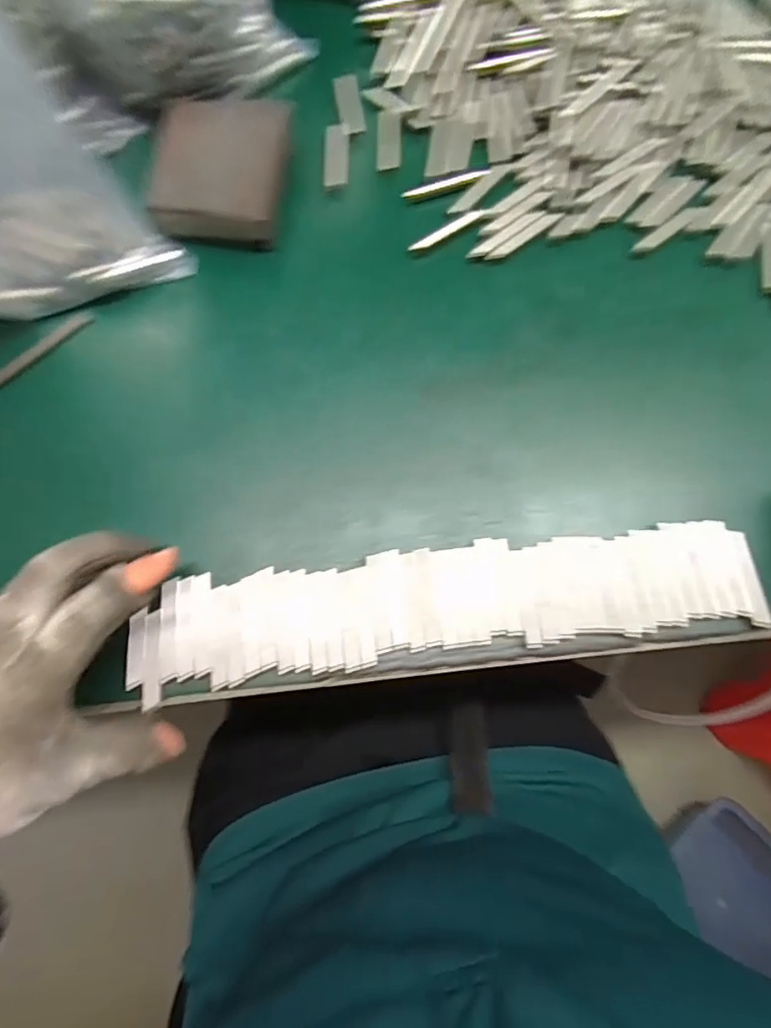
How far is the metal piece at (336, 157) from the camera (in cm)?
34.0
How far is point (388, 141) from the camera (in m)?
0.340
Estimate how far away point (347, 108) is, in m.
0.349
